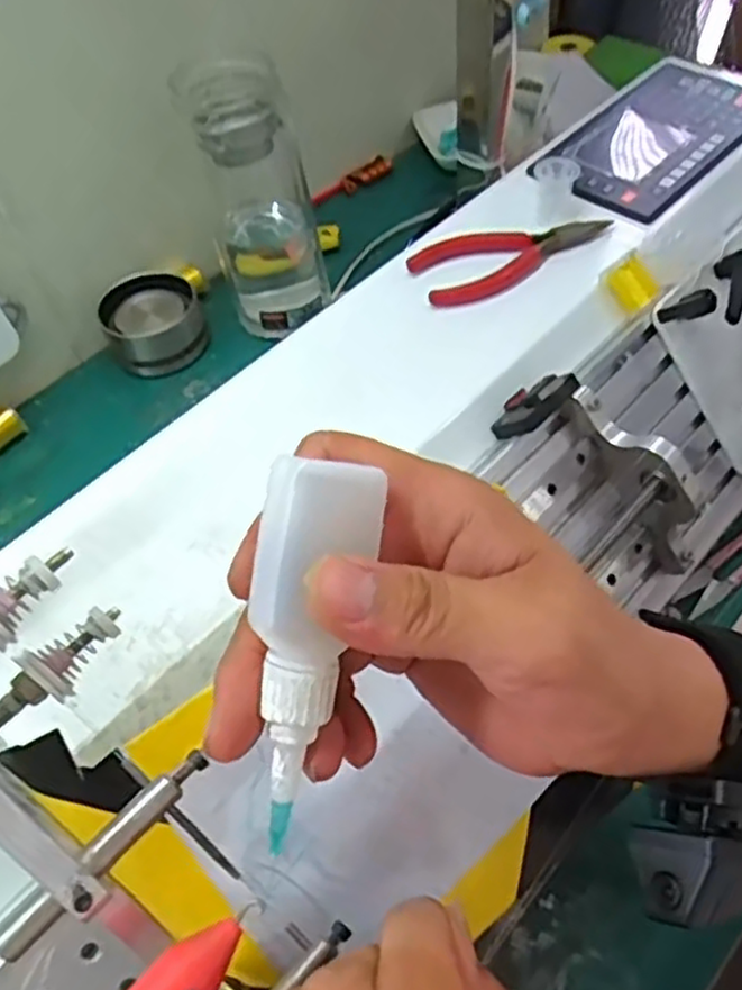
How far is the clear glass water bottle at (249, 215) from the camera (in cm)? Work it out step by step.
Opposite edges: (215, 60), (293, 332)
Actual span parallel to the image plane ~ 20.5 cm
Apparent span = sqrt((293 - 215)**2 + (332 - 60)**2) = 283 px
Focal length ~ 810 px
Depth = focal length * actual span / apparent span = 810 * 20.5 / 283 = 58.7 cm
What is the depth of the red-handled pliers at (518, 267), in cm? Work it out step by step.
Opposite edges: (414, 275), (607, 221)
Actual span parallel to the image plane ~ 11.8 cm
Apparent span = sqrt((607 - 414)**2 + (275 - 221)**2) = 200 px
Depth = focal length * actual span / apparent span = 810 * 11.8 / 200 = 47.8 cm
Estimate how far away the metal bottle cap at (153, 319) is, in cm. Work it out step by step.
Opposite edges: (100, 324), (208, 325)
Actual span parallel to the image plane ~ 8.3 cm
Apparent span = sqrt((208 - 100)**2 + (325 - 324)**2) = 108 px
Depth = focal length * actual span / apparent span = 810 * 8.3 / 108 = 62.3 cm
